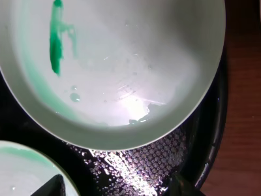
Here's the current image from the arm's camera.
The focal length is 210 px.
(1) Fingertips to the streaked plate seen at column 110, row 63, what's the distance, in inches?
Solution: Around 4.8 inches
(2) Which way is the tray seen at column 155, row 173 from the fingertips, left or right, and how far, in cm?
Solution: Right by 4.1 centimetres
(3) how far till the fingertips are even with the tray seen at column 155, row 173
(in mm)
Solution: Around 95 millimetres
